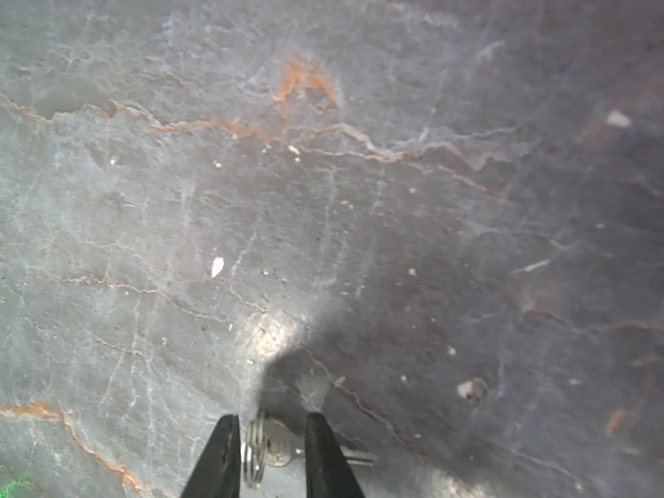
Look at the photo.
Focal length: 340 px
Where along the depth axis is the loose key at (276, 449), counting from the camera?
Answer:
11 cm
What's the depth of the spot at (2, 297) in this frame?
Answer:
12 cm
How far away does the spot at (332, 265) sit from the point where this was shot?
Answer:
10 cm
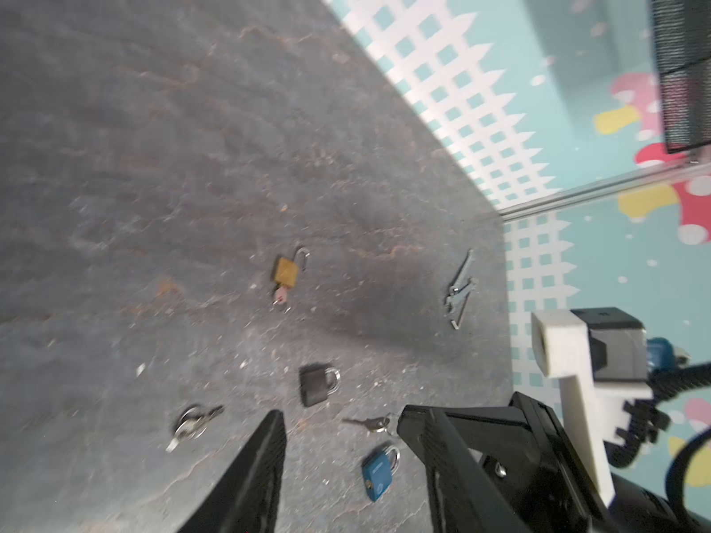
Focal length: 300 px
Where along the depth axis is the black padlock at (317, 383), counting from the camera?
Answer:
32 cm
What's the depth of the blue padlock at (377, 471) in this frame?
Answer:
36 cm
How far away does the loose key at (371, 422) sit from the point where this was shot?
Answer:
38 cm
